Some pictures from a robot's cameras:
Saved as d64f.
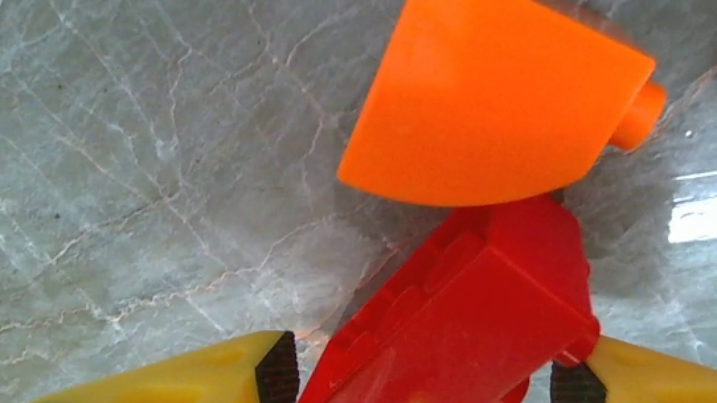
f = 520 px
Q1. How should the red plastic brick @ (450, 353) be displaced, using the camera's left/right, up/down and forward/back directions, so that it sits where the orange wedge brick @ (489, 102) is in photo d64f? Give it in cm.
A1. Right: 0.4 cm; up: 3.6 cm; back: 1.6 cm.

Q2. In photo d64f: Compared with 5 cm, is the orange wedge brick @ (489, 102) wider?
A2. No.

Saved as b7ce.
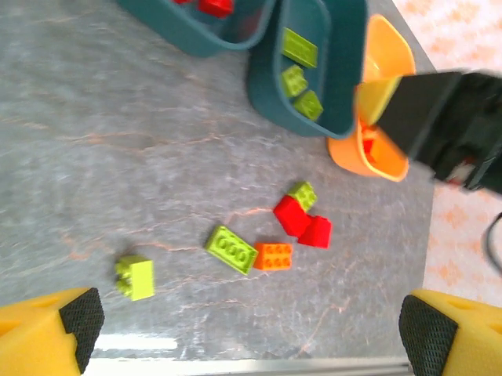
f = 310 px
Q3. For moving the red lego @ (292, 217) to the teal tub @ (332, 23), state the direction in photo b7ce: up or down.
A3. Up.

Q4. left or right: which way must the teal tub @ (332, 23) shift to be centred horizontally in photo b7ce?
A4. Left.

